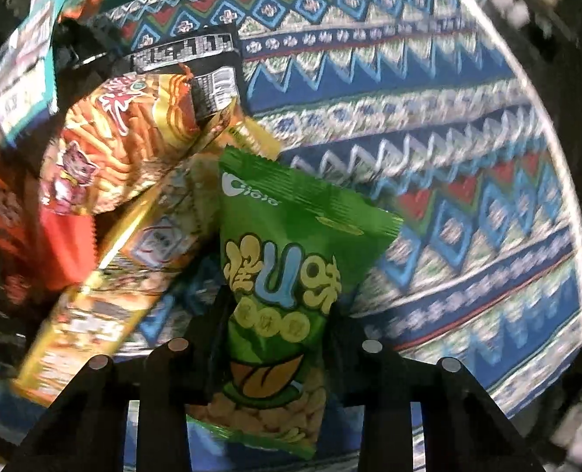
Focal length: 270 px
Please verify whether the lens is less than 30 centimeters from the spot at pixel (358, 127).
yes
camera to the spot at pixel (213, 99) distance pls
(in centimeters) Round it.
Close to 14 centimeters.
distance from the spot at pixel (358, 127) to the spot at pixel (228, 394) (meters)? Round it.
Close to 0.16 meters.
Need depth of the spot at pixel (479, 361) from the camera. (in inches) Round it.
About 5 inches.
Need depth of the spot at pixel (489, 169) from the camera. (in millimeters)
That's 142 millimeters.
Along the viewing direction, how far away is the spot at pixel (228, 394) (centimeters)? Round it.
8 centimeters.
